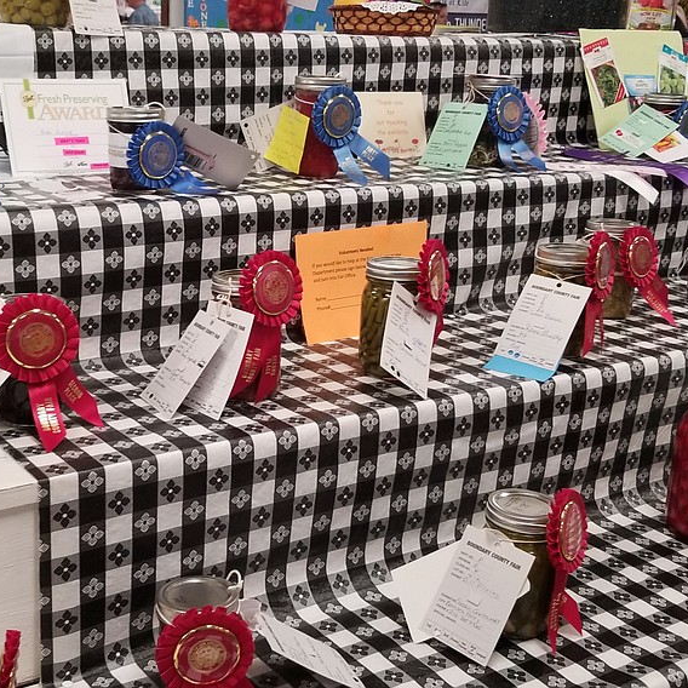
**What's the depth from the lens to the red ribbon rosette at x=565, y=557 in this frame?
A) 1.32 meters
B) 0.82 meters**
A)

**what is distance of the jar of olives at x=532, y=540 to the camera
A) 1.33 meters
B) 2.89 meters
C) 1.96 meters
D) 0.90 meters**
A)

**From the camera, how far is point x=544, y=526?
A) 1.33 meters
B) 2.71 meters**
A)

